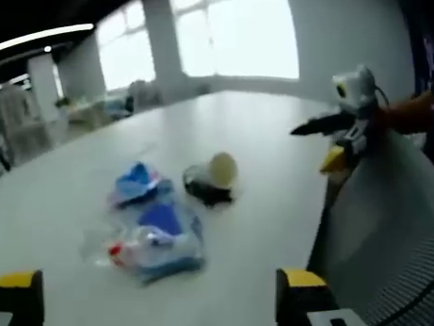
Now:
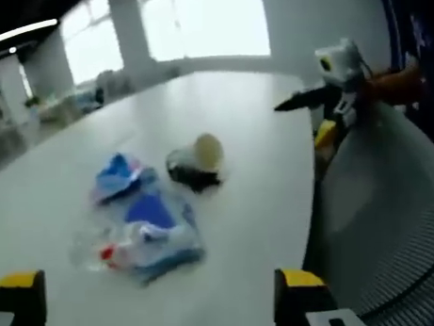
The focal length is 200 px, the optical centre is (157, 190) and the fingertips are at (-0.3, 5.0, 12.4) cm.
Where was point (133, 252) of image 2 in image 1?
[138, 253]
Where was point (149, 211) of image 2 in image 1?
[160, 218]
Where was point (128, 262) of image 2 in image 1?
[133, 261]
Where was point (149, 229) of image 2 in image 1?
[156, 235]
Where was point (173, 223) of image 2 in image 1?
[180, 231]
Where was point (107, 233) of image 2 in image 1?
[118, 232]
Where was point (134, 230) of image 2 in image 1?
[142, 233]
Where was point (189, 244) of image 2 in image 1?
[192, 252]
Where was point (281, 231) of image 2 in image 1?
[284, 250]
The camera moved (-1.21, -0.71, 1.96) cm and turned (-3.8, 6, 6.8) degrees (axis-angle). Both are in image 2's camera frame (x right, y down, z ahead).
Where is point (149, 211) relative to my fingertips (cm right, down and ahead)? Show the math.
Same point in image 1: (160, 218)
Lens distortion: small
Corrected for the turn = (160, 218) rotated by (3.8, -6, -6.8) degrees = (142, 205)
Parallax in x = 142 - 149 = -7 px, too small to triangulate
Depth by eye ≈ 33.7 cm
Right of the camera = (x - centre x) * depth / focal length = (149 - 157) * 33.7 / 200 = -1.3 cm
Down from the camera = (y - centre y) * depth / focal length = (211 - 190) * 33.7 / 200 = 3.5 cm
From the fingertips = (right, down, depth) - fingertips = (-1.3, 3.5, 33.7) - (-0.3, 5.0, 12.4) = (-1.0, -1.5, 21.3) cm
Is that point where the fingertips would close? no
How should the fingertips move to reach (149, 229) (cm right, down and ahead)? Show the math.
Same point in image 1: (156, 235)
Lens distortion: small
Corrected for the turn = (156, 235) rotated by (3.8, -6, -6.8) degrees = (140, 222)
Parallax in x = 140 - 149 = -9 px, too small to triangulate
Depth by eye ≈ 25.9 cm
Right of the camera ≈ -1.0 cm
Down from the camera ≈ 5.2 cm
From the fingertips = (right, down, depth) - fingertips = (-1.0, 5.2, 25.9) - (-0.3, 5.0, 12.4) = (-0.7, 0.2, 13.5) cm
Is that point where the fingertips would close? no
